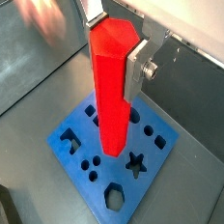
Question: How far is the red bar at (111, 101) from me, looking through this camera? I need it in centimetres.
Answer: 14.7

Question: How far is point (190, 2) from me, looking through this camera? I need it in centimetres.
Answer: 6.7

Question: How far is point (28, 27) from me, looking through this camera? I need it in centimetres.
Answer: 45.8

